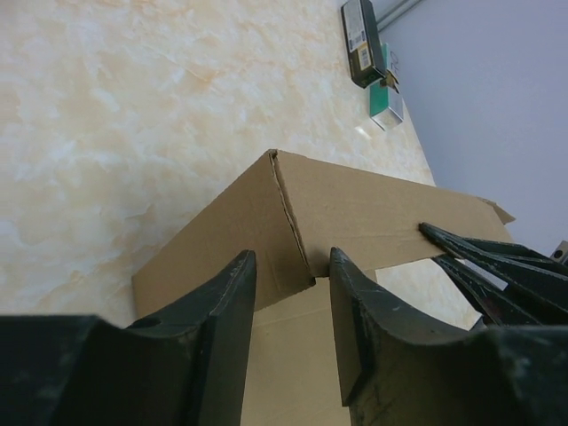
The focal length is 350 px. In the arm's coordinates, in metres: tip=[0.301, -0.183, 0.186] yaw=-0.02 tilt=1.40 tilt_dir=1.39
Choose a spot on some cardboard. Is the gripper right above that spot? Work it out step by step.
Cardboard: at (295, 206)
Going straight down, the gripper lands at: (290, 258)
Gap right in the image ≈ -0.004 m
Gap up in the image ≈ 0.020 m
Image right, in the arm's axes = (cos(yaw), sin(yaw)) = (cos(-0.02), sin(-0.02)) = (1.000, -0.020)
Image up, in the arm's axes = (-sin(yaw), cos(yaw)) = (0.020, 1.000)
Move = gap right * image right + gap up * image up = -0.004 * (1.000, -0.020) + 0.020 * (0.020, 1.000) = (-0.004, 0.020) m
New position = tip + move = (0.301, -0.183) + (-0.004, 0.020) = (0.297, -0.163) m
Length of the move = sqrt((-0.004)^2 + 0.020^2) = 0.02040 m
Lined up (within 0.02 m)? 0.02040 >= 0.02, so no
